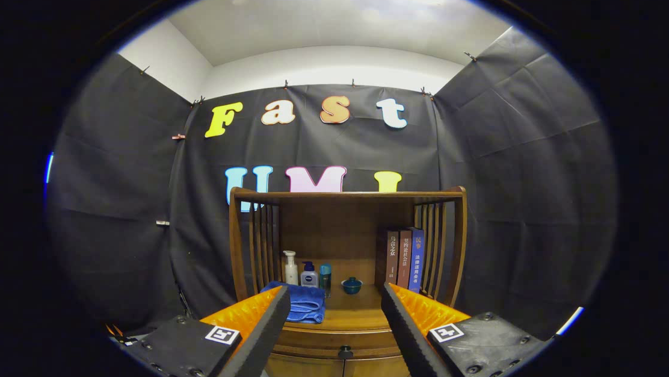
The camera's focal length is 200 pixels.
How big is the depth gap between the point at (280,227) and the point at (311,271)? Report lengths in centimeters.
13.8
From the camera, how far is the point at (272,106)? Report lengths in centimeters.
121.7
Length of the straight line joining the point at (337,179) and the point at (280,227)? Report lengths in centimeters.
46.3
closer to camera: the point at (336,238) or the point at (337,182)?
point at (336,238)
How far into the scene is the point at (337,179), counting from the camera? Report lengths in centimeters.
107.1
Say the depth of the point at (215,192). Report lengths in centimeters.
108.2
